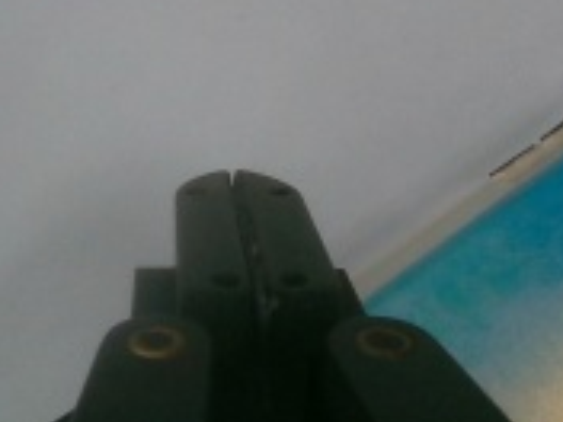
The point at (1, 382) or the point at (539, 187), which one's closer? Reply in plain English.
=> Going with the point at (1, 382).
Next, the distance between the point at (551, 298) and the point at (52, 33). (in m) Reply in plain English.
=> That's roughly 0.101 meters.
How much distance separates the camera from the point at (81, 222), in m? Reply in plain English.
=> It's 0.116 meters away.
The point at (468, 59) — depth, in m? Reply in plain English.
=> The depth is 0.142 meters.
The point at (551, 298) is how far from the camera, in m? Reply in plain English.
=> That's 0.126 meters.
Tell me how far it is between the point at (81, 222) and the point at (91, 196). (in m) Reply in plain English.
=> Estimated: 0.005 meters.
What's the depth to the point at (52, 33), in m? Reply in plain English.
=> The depth is 0.128 meters.
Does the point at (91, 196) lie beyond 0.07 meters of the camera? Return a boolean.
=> true
